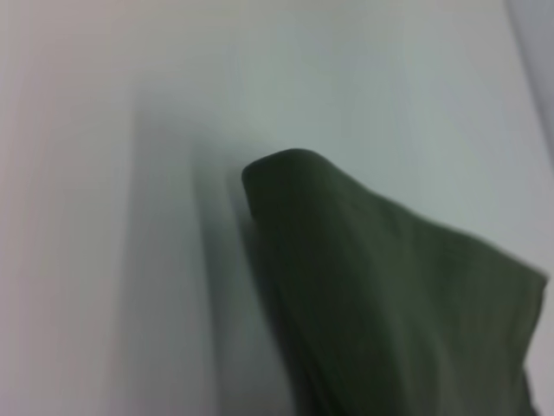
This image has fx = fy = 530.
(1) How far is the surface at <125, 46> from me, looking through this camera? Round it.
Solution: 22 cm.
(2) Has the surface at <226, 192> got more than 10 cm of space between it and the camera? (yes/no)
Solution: Yes.
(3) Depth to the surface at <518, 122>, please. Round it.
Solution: 72 cm.
